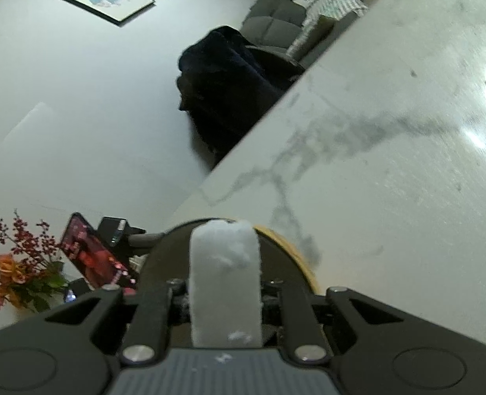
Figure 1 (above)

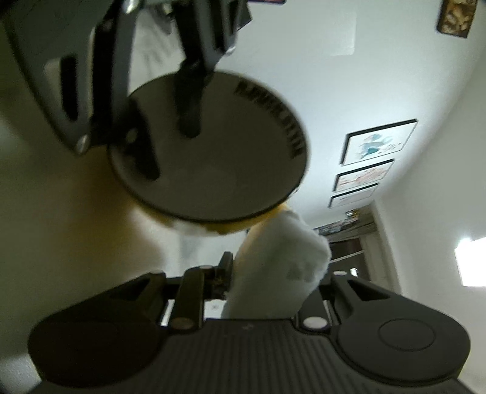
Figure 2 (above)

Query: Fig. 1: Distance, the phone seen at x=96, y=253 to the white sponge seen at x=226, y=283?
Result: approx 313 mm
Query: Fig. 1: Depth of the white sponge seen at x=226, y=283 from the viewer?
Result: 81 mm.
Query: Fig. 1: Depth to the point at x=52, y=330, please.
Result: Close to 54 mm.
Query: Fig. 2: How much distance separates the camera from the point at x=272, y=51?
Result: About 887 mm from the camera.
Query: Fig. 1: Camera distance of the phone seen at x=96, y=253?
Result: I'd say 333 mm.
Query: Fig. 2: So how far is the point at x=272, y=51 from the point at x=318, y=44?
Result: Roughly 233 mm in a straight line.
